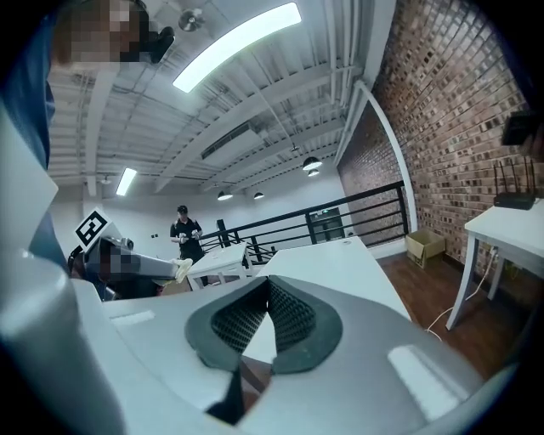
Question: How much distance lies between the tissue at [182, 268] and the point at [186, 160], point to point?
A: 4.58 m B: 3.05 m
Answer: B: 3.05 m

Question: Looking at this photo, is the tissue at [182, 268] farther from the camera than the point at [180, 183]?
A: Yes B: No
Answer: B: No

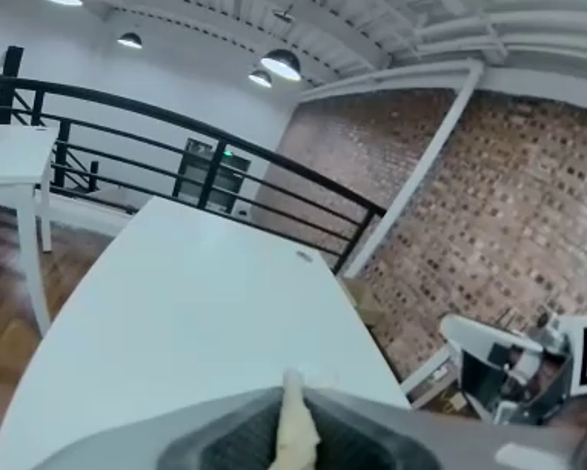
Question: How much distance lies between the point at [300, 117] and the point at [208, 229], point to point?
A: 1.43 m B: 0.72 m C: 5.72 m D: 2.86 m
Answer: C: 5.72 m

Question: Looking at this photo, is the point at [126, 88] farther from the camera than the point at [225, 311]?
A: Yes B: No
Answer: A: Yes

